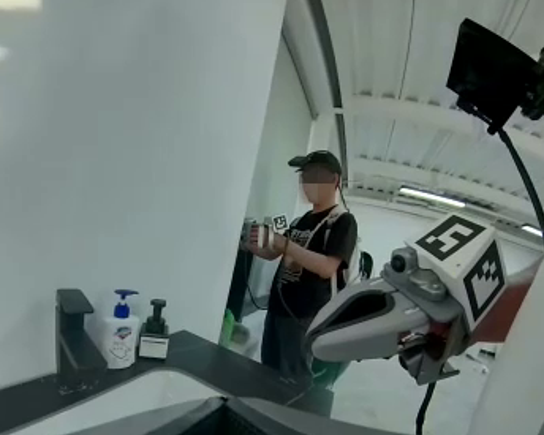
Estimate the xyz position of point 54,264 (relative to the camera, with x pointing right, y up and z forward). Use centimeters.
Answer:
(-36.6, -5.9, 30.0)

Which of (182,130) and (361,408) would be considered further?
(361,408)

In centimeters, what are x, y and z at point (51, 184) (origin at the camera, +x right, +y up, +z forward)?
(-34.7, 7.8, 29.8)

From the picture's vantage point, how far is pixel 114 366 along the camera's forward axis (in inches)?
13.77

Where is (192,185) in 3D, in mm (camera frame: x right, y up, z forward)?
(-219, 95, 657)

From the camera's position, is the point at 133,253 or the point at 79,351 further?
the point at 133,253

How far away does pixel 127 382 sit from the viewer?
33.1 cm

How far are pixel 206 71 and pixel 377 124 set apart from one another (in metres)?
2.896

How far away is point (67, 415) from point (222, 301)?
706 millimetres

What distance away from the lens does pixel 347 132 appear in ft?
10.132

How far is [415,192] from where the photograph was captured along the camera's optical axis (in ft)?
12.914

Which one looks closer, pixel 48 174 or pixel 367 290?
pixel 367 290

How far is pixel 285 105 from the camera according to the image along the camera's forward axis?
1.880 metres

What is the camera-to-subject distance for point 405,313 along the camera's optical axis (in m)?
0.194

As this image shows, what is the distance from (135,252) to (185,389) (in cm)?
33.4

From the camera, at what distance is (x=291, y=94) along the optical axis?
6.471ft

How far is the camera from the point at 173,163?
57.4 cm

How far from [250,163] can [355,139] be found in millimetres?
2918

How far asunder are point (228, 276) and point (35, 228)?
0.717 m

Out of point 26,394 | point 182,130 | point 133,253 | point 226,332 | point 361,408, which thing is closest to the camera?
point 26,394

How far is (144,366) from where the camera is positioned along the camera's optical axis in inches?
15.83

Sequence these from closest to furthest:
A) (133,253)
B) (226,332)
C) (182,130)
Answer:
(133,253)
(182,130)
(226,332)

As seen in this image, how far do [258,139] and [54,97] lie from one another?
31.24 inches
